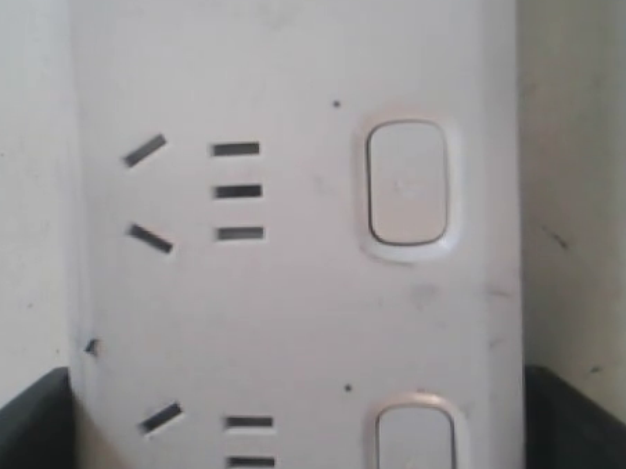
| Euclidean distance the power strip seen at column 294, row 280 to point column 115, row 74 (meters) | 0.038 |
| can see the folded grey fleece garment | NO |
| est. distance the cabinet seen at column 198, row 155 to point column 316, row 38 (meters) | not visible |
